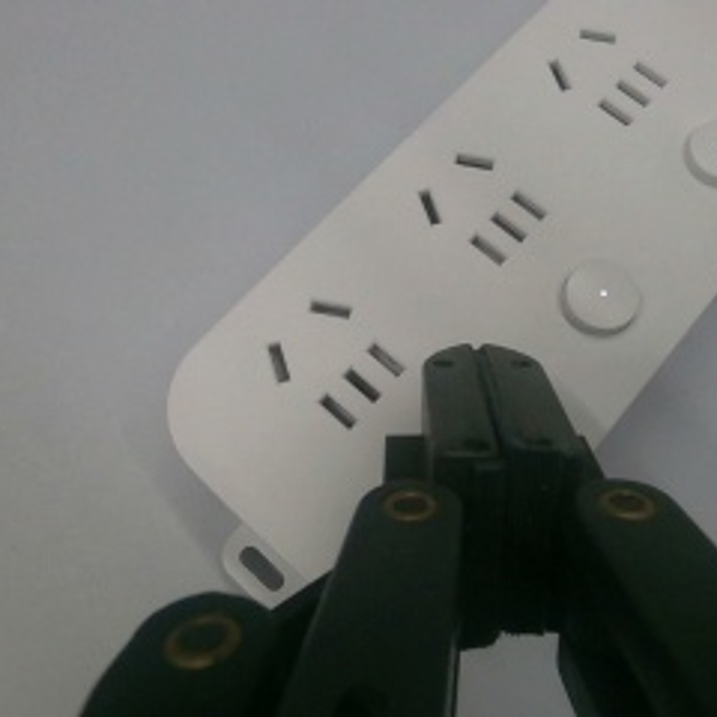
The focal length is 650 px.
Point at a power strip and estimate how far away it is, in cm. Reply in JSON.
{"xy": [554, 225], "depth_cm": 12.6}
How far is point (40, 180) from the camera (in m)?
0.162
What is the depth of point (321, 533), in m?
0.109
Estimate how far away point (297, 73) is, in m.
0.173
